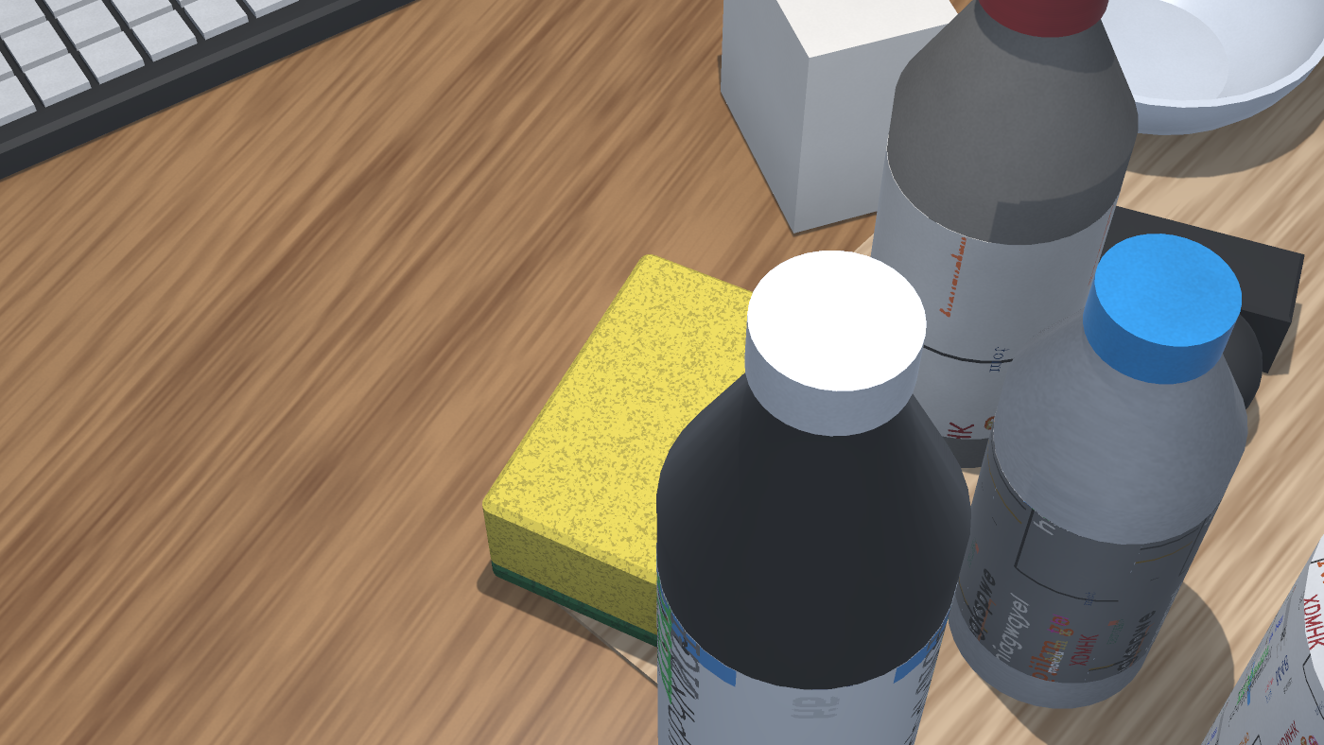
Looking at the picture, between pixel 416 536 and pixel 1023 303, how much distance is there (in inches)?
7.07

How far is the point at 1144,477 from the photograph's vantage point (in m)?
0.379

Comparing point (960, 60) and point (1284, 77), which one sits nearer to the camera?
point (960, 60)

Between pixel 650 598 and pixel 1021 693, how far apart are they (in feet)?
0.329

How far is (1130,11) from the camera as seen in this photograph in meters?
0.613

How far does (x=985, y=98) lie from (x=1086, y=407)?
0.078 meters

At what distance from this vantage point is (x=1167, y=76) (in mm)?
594

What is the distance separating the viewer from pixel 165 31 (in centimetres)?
59.2

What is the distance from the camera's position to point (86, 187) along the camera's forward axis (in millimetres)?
573

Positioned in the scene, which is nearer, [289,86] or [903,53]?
[903,53]

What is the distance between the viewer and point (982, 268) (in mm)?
434

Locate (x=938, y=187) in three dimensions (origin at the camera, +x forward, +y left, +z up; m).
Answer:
(0.421, -0.066, 0.044)

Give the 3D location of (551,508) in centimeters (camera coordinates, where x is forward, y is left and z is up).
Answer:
(45.5, 2.8, -3.5)

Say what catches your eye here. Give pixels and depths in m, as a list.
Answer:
- block [821, 94]: 0.511 m

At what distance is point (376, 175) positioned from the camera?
57.6cm

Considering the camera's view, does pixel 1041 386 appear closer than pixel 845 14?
Yes

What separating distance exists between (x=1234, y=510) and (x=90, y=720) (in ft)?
1.043

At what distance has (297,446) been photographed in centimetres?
51.3
